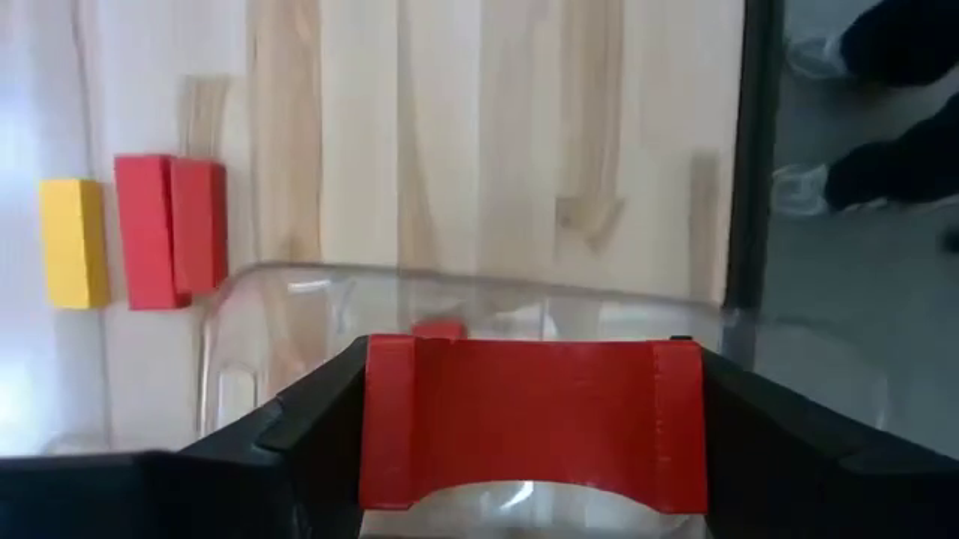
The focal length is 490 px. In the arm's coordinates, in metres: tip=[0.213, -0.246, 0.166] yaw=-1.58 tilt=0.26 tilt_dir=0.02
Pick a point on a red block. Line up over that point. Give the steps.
Red block: at (534, 419)
Where the gripper would land: (528, 358)
Gap right in the picture ≈ -0.001 m
Gap up in the picture ≈ -0.005 m
Picture right, in the arm's axes = (cos(yaw), sin(yaw)) = (cos(-1.58), sin(-1.58)) = (-0.009, -1.000)
Picture up, in the arm's axes = (-sin(yaw), cos(yaw)) = (1.000, -0.009)
Move = gap right · picture right + gap up · picture up = -0.001 · (-0.009, -1.000) + (-0.005) · (1.000, -0.009) = (-0.005, 0.001) m
Target = tip + move = (0.213, -0.246) + (-0.005, 0.001) = (0.208, -0.245) m
Length of the move = √((-0.005)² + 0.001²) = 0.005 m
Lined up to begin with (within 0.02 m)? 0.005 < 0.02, so yes
